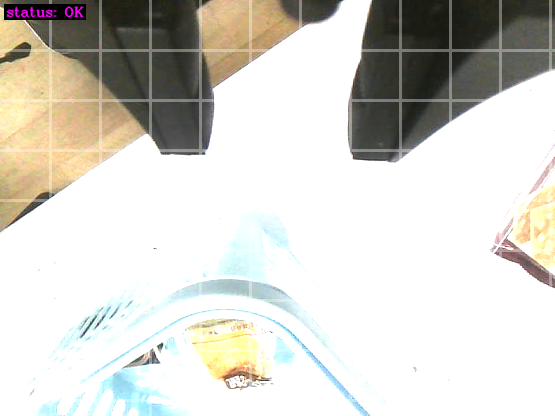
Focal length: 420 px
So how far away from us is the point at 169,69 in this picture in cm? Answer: approximately 8.0 centimetres
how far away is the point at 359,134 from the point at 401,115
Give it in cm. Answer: approximately 1.2 centimetres
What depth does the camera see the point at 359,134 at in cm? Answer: approximately 10.6 centimetres
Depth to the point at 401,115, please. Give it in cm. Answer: approximately 9.7 centimetres
